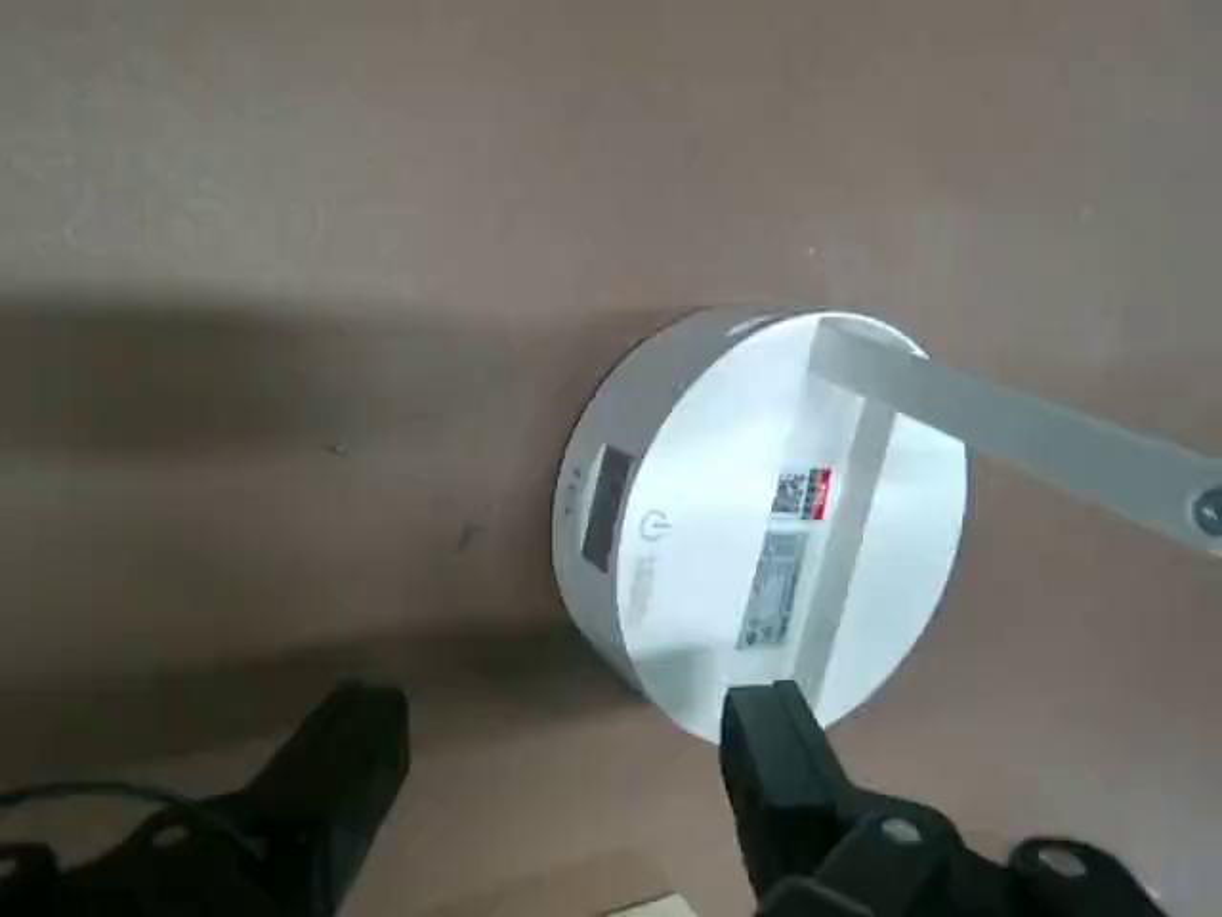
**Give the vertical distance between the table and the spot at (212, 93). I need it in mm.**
It's 0 mm up.

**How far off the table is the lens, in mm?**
It's 174 mm up.

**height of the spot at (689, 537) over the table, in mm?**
It's 36 mm up.

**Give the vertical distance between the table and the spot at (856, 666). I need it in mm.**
Its height is 37 mm.

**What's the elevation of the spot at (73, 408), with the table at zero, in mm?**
It's 0 mm up.

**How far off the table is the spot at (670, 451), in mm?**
Its height is 36 mm.

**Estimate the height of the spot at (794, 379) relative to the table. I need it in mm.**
It's 36 mm up.

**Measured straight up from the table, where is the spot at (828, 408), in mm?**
Its height is 28 mm.

